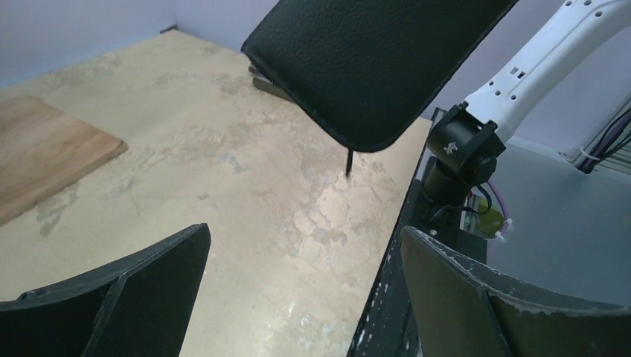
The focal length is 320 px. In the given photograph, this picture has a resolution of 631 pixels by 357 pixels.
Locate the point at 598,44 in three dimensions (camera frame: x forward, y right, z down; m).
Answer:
(0.341, 0.300, -0.148)

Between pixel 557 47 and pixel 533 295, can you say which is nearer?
pixel 533 295

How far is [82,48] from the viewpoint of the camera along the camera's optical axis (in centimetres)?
67.1

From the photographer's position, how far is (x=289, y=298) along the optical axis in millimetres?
359

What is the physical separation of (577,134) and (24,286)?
2.929 feet

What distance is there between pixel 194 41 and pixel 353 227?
0.661 meters

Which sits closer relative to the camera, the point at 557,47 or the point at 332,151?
the point at 557,47

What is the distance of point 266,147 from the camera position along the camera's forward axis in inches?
21.38

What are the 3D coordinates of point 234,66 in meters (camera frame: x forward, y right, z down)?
(0.734, -0.198, -0.264)

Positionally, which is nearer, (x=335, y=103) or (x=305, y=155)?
(x=335, y=103)

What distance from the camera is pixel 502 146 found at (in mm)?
389

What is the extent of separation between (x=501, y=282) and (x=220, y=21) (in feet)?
2.933

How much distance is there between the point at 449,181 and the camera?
0.444 metres

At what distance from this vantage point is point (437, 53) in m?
0.153

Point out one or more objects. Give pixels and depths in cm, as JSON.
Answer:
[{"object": "pouch", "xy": [373, 67], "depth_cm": 14.8}]

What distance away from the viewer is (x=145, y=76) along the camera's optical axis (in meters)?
0.647

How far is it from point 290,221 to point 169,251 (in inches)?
13.09

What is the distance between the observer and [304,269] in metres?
0.388
